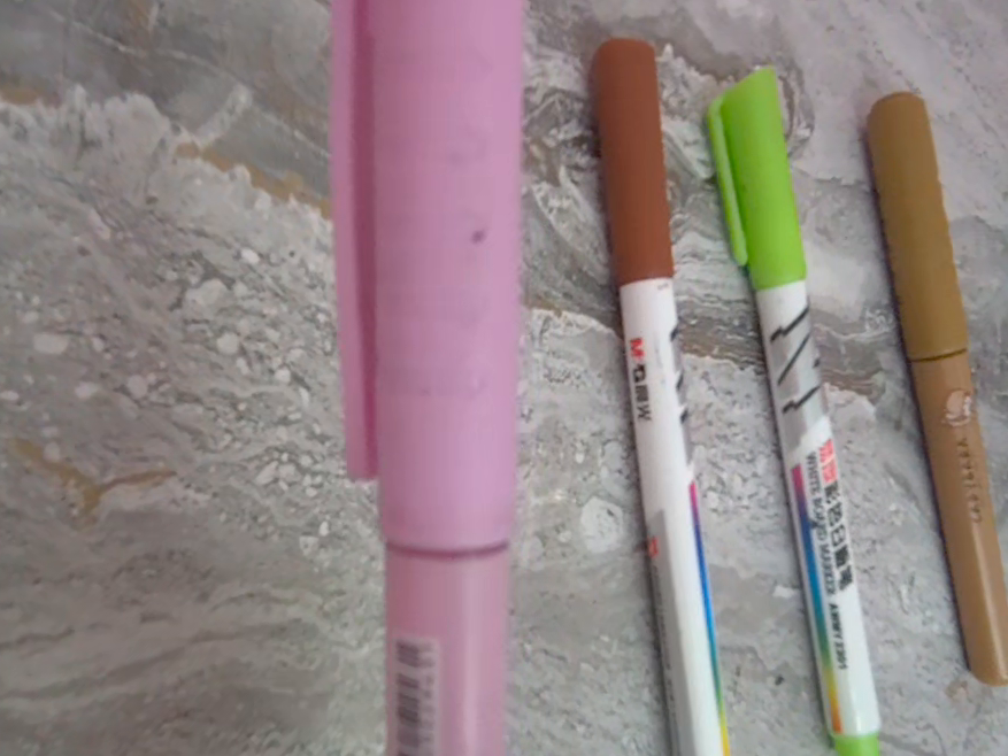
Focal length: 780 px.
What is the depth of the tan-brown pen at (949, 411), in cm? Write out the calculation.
True span ≈ 13.7 cm
Opposite edges: (891, 95), (1000, 684)
Span in pixels = sqrt((1000 - 891)^2 + (684 - 95)^2) = 599 px
Depth = focal length * true span / span in pixels = 780 * 13.7 / 599 = 17.8 cm
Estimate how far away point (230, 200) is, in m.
0.12
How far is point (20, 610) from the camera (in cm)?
10.6
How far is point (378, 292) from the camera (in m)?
0.07
